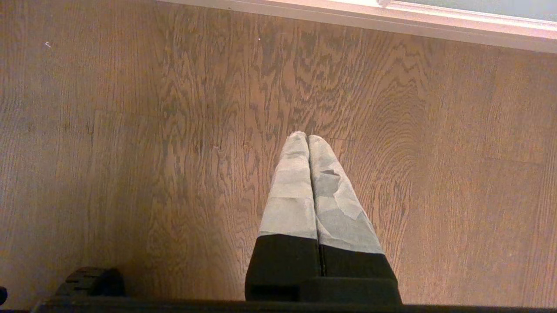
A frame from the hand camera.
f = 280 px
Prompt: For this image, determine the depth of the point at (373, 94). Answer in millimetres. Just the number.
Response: 582

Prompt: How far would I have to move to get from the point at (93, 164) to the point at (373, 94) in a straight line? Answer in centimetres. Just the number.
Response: 60.8

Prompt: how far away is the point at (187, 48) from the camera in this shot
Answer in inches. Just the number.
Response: 22.4

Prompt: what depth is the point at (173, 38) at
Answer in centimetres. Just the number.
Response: 56.6

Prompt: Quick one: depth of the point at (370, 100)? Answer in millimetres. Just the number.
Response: 583

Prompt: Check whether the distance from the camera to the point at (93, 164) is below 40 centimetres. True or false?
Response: False

